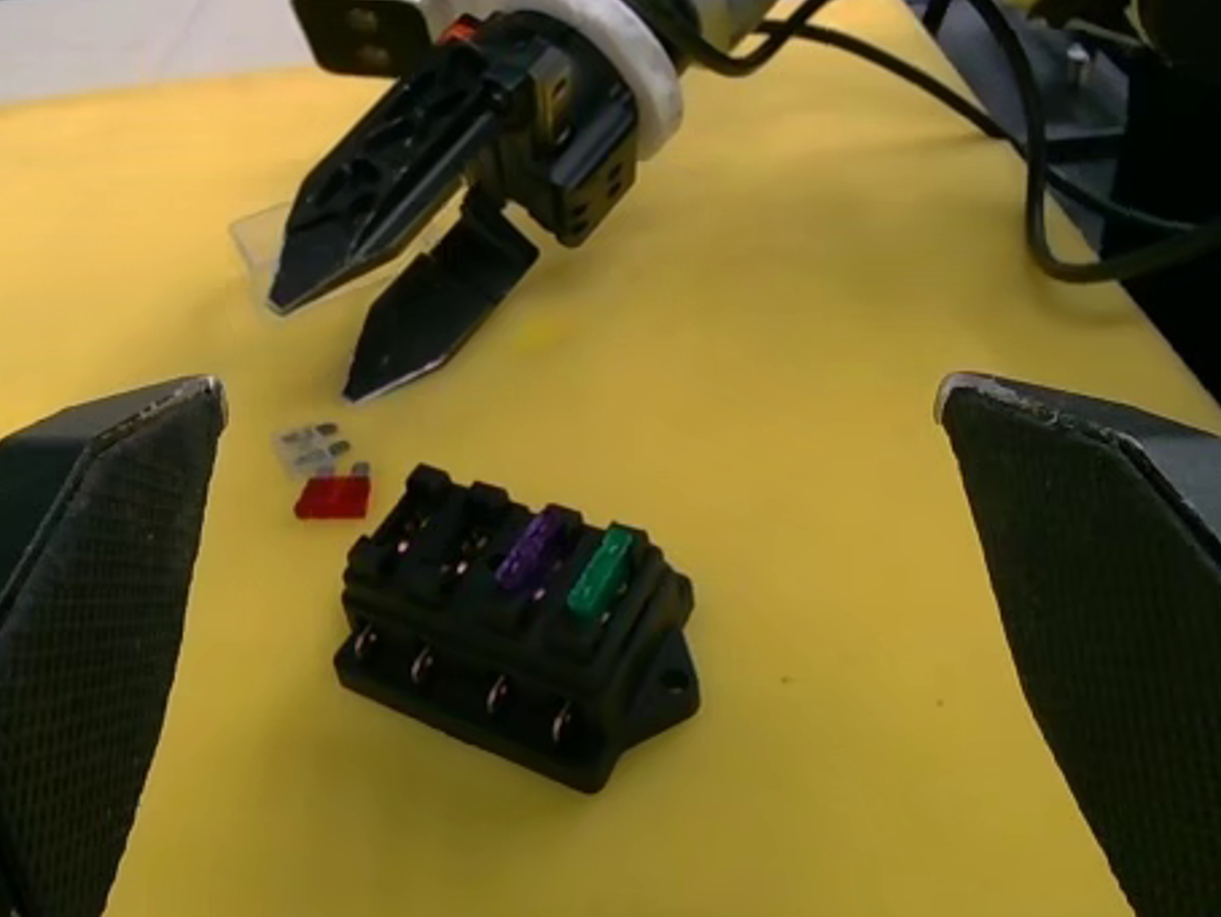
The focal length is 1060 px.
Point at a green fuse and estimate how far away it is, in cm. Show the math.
Location: (606, 571)
Opposite edges: (578, 617), (630, 532)
Span in pixels = √((630 - 578)² + (617 - 532)²) = 100 px
Real span ≈ 2.0 cm
Depth = focal length × real span / span in pixels = 1060 × 2.0 / 100 = 21.2 cm
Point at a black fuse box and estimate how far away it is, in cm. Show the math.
Location: (517, 627)
Opposite edges: (353, 552), (698, 697)
Span in pixels = √((698 - 353)² + (697 - 552)²) = 374 px
Real span ≈ 7.4 cm
Depth = focal length × real span / span in pixels = 1060 × 7.4 / 374 = 21.0 cm
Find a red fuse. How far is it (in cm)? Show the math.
Location: (332, 493)
Opposite edges: (299, 496), (367, 496)
Span in pixels = 367 - 299 = 68 px
Real span ≈ 1.8 cm
Depth = focal length × real span / span in pixels = 1060 × 1.8 / 68 = 28.1 cm
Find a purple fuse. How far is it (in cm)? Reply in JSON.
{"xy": [533, 547], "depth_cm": 20.9}
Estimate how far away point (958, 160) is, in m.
0.349
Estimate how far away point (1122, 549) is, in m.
0.074
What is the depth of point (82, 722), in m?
0.070
